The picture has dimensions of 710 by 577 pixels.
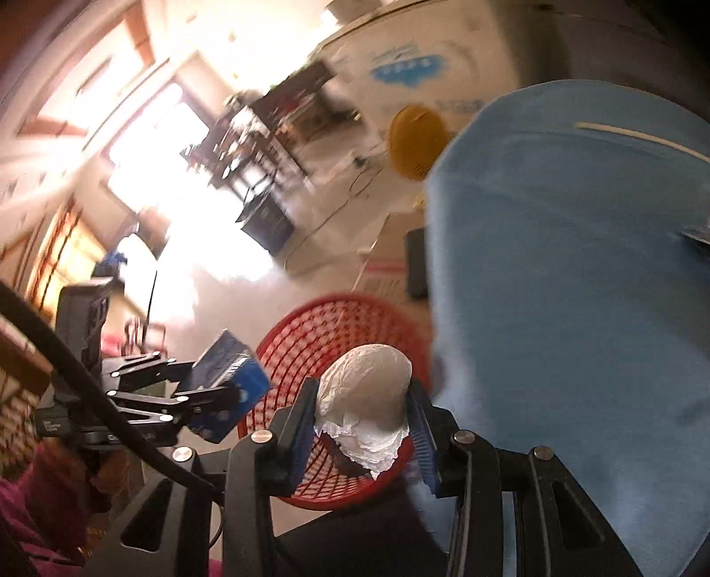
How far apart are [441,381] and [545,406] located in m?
0.090

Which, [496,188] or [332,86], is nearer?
[496,188]

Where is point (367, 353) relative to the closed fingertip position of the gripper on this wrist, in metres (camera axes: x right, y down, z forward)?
(0.003, -0.019, -0.015)

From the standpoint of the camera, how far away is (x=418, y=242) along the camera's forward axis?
457 millimetres

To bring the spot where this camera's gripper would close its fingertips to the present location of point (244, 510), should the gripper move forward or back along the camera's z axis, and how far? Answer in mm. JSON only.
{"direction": "back", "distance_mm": 84}

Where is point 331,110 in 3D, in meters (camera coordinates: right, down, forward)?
(-0.300, -2.295, 2.474)

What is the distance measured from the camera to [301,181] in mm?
1993

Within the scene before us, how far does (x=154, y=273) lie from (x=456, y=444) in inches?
171.92

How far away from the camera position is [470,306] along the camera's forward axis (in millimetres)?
176

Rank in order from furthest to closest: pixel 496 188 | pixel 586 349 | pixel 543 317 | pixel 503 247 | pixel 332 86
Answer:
1. pixel 332 86
2. pixel 496 188
3. pixel 503 247
4. pixel 543 317
5. pixel 586 349

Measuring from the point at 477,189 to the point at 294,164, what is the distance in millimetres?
2062

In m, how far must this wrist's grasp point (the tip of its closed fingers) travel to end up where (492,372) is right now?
0.082

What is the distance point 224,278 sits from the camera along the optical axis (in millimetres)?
1799

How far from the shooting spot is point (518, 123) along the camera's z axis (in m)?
0.245

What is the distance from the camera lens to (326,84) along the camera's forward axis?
2.070m

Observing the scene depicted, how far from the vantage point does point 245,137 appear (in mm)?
2135

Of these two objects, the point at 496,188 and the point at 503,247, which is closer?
the point at 503,247

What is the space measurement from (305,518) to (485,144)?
1.009 meters

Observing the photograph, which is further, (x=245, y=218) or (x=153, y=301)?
(x=153, y=301)

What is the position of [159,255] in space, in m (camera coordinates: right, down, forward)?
(-3.357, -0.956, 3.634)

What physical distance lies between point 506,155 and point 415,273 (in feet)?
0.787

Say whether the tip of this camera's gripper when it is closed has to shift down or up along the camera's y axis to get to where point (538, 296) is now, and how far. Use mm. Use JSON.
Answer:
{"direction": "up", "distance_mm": 47}

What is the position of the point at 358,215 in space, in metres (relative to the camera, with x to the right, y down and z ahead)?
(0.002, -0.501, 1.347)

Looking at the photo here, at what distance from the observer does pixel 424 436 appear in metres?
0.081

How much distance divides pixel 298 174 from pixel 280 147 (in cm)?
37.3

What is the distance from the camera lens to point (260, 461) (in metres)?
0.065

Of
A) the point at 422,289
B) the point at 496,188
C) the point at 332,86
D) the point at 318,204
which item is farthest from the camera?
the point at 332,86
